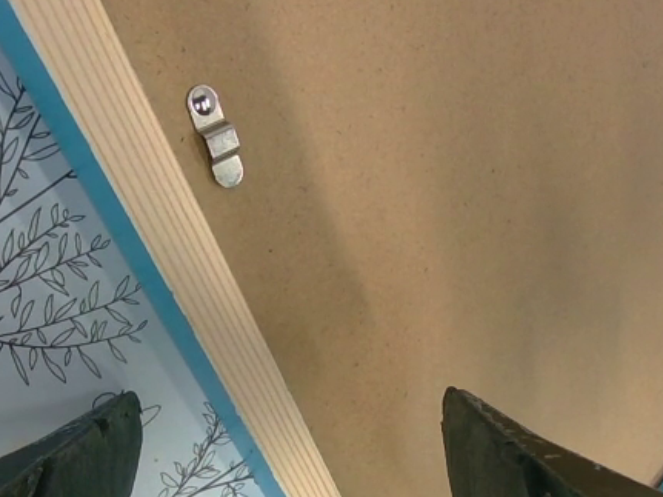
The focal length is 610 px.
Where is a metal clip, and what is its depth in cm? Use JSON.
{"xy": [219, 134], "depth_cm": 13.5}
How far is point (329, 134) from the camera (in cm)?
15.5
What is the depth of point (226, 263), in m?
0.147
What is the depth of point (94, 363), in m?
0.143
